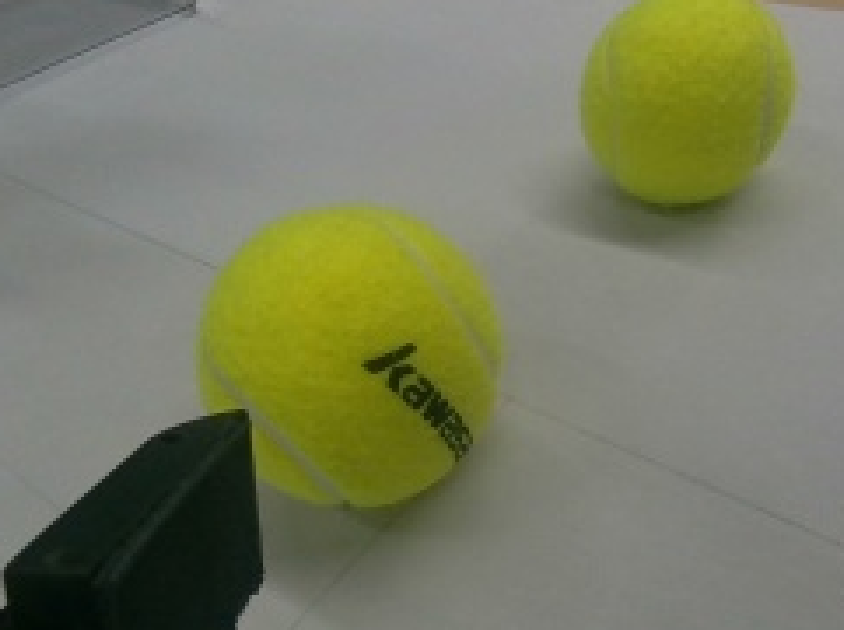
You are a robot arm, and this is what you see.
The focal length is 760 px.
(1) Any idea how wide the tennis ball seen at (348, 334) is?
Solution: 61 mm.
